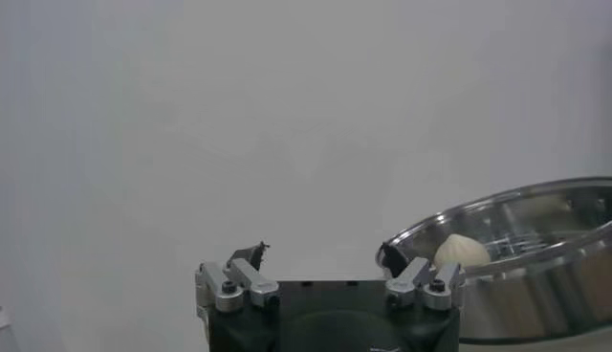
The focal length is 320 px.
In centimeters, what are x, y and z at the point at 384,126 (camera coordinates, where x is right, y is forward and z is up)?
(17.3, 70.5, 11.3)

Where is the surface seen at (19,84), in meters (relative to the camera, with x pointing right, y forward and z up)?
(-0.588, 0.637, 0.189)

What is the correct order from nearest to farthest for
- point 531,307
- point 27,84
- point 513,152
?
1. point 531,307
2. point 27,84
3. point 513,152

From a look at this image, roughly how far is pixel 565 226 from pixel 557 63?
1.737ft

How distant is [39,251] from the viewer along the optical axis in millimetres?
642

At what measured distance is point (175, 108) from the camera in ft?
2.187

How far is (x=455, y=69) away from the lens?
725mm

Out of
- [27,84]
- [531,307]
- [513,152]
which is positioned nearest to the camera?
[531,307]

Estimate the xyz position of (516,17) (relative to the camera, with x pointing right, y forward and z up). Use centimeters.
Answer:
(50.3, 74.8, 38.3)

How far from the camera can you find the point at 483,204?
1.659ft

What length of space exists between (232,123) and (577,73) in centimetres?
83.3

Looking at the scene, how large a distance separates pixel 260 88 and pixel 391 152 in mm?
322

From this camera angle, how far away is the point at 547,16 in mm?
757

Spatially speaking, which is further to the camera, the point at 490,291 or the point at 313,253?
the point at 313,253

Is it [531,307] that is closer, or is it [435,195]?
[531,307]

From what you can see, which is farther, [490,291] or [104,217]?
[104,217]

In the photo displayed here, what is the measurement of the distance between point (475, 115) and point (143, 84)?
2.433 feet

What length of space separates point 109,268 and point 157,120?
12.86 inches

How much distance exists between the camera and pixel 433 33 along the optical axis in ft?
2.371

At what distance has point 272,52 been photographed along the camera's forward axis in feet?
2.250

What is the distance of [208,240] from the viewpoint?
2.202ft

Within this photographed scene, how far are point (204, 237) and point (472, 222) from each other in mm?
519

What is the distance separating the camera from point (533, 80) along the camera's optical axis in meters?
0.746
